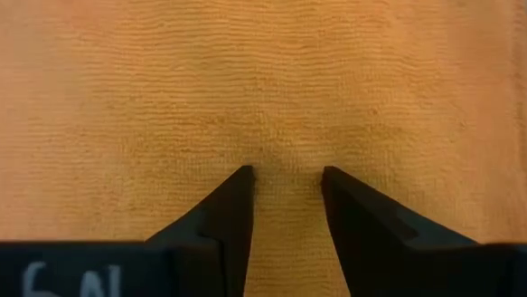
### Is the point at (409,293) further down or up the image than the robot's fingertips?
The point at (409,293) is further down in the image.

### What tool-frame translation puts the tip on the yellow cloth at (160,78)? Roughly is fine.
Should be 5cm to the left, 4cm up and 2cm forward.

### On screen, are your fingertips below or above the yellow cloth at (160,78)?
The fingertips appear below the yellow cloth at (160,78) in the picture.

